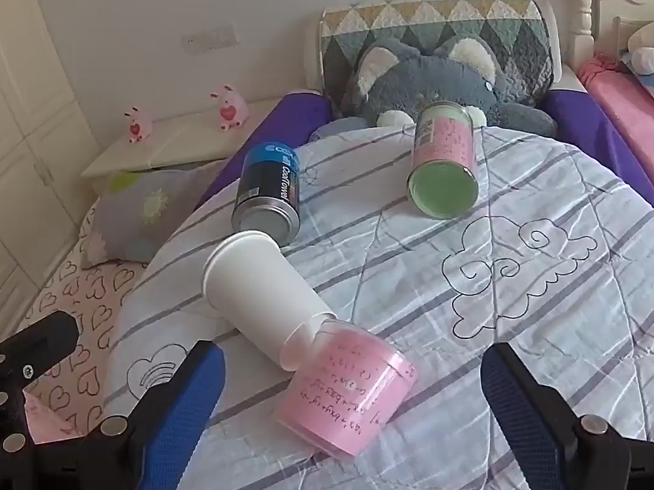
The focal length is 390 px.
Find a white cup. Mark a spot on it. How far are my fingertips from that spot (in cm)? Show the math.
Where the fingertips would meet: pixel (354, 354), depth ≈ 12.9 cm
White cup: pixel (251, 285), depth ≈ 26.8 cm
Ahead = object depth - fingertip depth = 26.8 - 12.9 = 13.9 cm
Right of the fingertips ≈ -7.1 cm
Down from the fingertips ≈ -1.0 cm
Total distance = √(ahead² + right² + down²) = √(13.9² + (-7.1)² + (-1.0)²) = 15.6 cm
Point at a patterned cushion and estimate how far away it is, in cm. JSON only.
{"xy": [523, 41], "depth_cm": 89.3}
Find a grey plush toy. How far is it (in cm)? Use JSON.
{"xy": [394, 81], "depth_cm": 93.2}
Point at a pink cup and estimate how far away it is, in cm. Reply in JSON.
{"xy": [349, 384], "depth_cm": 20.4}
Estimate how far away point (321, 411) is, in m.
0.195
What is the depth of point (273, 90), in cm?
140.3
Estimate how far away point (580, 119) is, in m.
0.743
